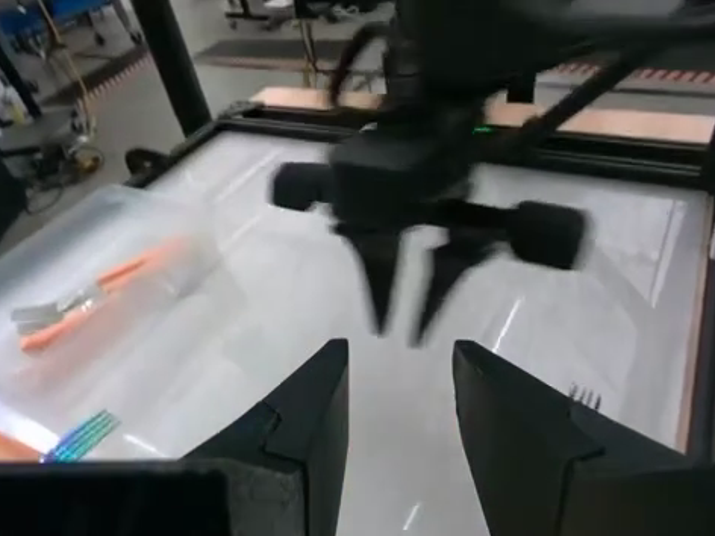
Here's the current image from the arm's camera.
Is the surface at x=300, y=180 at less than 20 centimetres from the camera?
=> no
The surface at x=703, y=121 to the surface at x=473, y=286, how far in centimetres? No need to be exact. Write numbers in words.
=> forty centimetres
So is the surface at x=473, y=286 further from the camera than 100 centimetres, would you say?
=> no
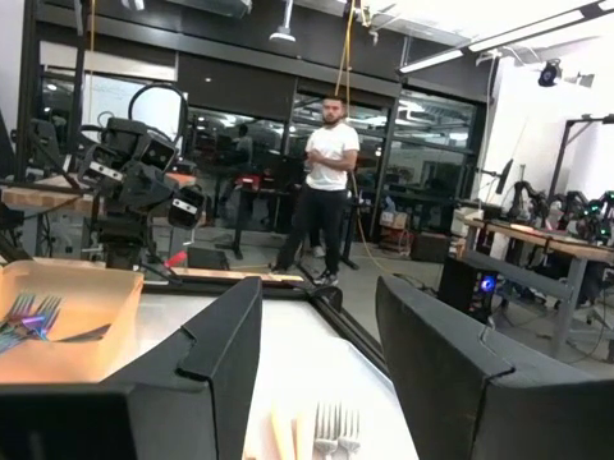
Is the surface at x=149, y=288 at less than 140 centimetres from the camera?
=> yes
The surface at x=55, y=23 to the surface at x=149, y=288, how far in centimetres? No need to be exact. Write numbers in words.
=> three hundred seventy-three centimetres
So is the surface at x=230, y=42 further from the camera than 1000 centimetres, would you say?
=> no
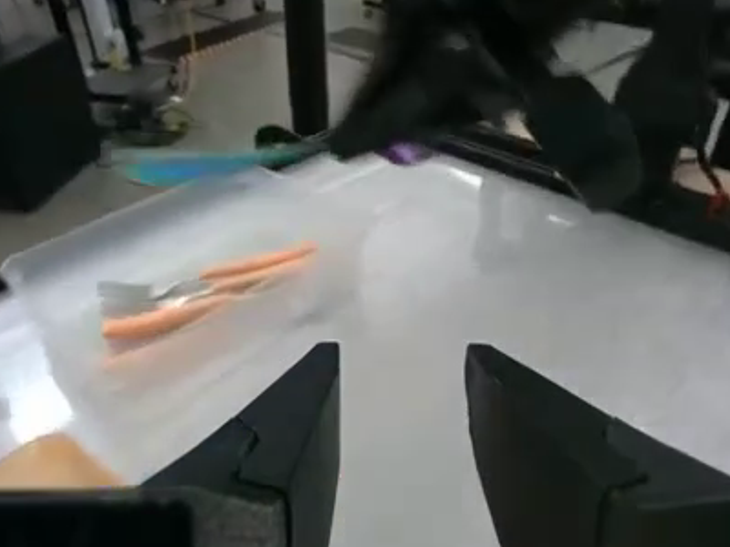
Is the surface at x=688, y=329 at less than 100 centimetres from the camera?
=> yes
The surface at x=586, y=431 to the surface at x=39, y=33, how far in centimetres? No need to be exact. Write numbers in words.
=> three hundred six centimetres
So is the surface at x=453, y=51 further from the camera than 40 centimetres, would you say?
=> no
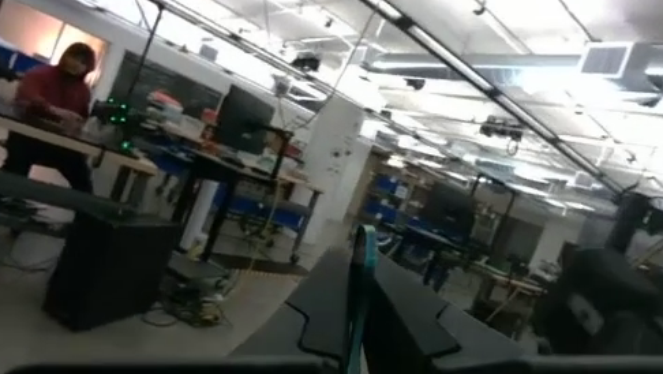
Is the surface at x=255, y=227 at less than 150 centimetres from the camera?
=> no
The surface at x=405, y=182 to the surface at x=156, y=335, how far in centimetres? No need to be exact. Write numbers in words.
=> three hundred sixty-eight centimetres
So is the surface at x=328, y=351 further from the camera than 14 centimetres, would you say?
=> no
